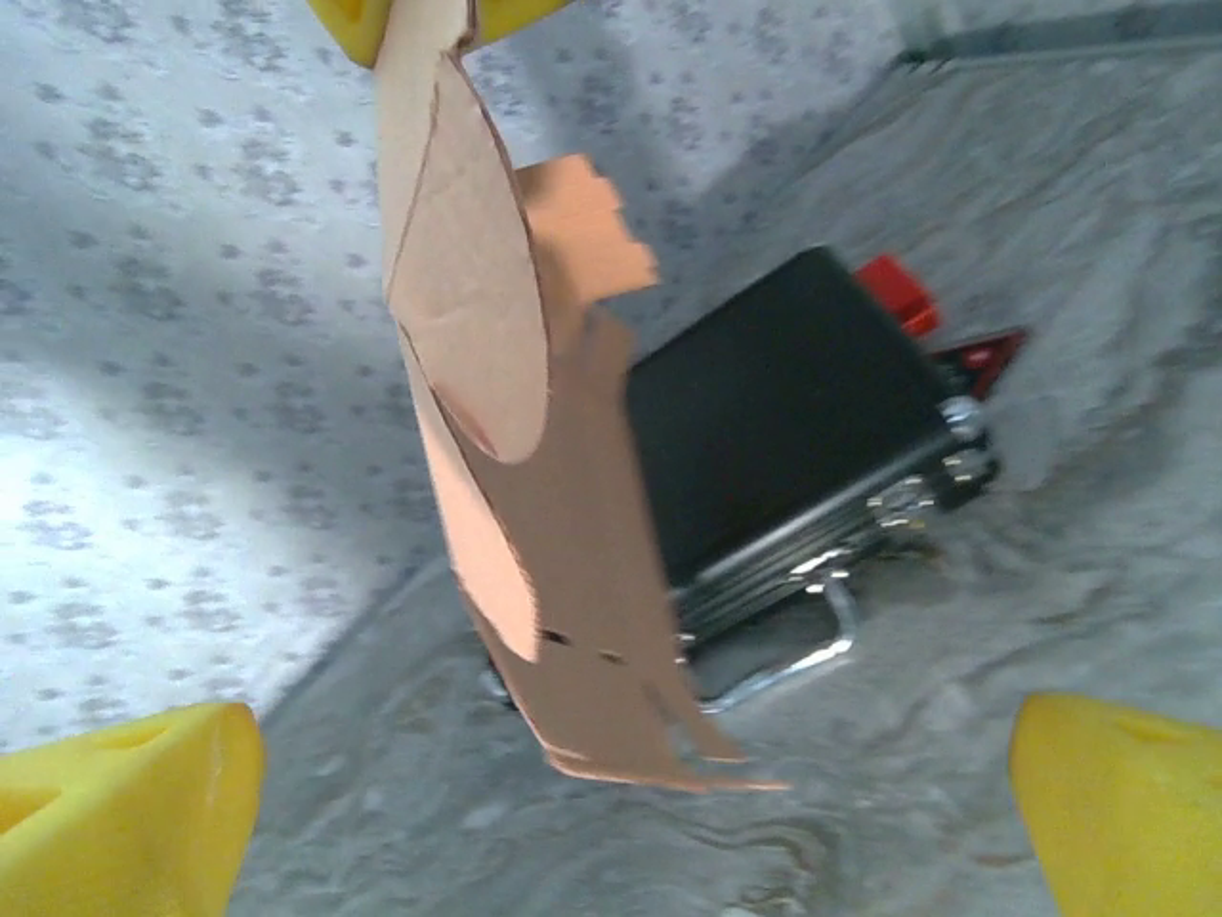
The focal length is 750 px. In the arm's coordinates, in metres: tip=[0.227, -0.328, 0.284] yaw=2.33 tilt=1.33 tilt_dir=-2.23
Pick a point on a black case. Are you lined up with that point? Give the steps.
Black case: at (783, 430)
Going straight down, the gripper lands: below the image
Gap right in the image ≈ -0.020 m
Gap up in the image ≈ 0.265 m
Image right, in the arm's axes = (cos(yaw), sin(yaw)) = (cos(2.33), sin(2.33)) = (-0.688, 0.725)
Image up, in the arm's axes = (-sin(yaw), cos(yaw)) = (-0.725, -0.688)
Move = gap right · image right + gap up · image up = -0.020 · (-0.688, 0.725) + 0.265 · (-0.725, -0.688) = (-0.178, -0.197) m
New position = tip + move = (0.227, -0.328) + (-0.178, -0.197) = (0.049, -0.525) m
Length of the move = √((-0.178)² + (-0.197)²) = 0.266 m
Lined up (within 0.02 m)? 0.266 ≥ 0.02, so no
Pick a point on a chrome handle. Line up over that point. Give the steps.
Chrome handle: at (783, 669)
Going straight down, the gripper lands: below the image
Gap right in the image ≈ -0.063 m
Gap up in the image ≈ 0.167 m
Image right, in the arm's axes = (cos(yaw), sin(yaw)) = (cos(2.33), sin(2.33)) = (-0.688, 0.725)
Image up, in the arm's axes = (-sin(yaw), cos(yaw)) = (-0.725, -0.688)
Move = gap right · image right + gap up · image up = -0.063 · (-0.688, 0.725) + 0.167 · (-0.725, -0.688) = (-0.078, -0.161) m
New position = tip + move = (0.227, -0.328) + (-0.078, -0.161) = (0.149, -0.489) m
Length of the move = √((-0.078)² + (-0.161)²) = 0.179 m
Lined up already (within 0.02 m)? 0.179 ≥ 0.02, so no
